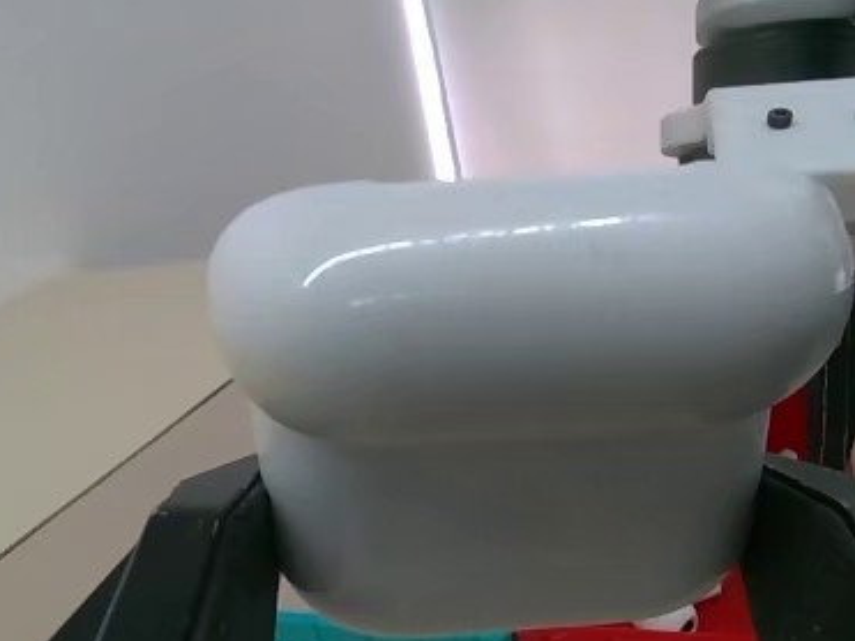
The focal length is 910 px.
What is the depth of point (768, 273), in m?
0.07
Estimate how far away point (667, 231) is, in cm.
7.1
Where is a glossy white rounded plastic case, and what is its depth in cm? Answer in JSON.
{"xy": [515, 381], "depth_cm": 7.2}
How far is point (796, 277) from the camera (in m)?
0.07
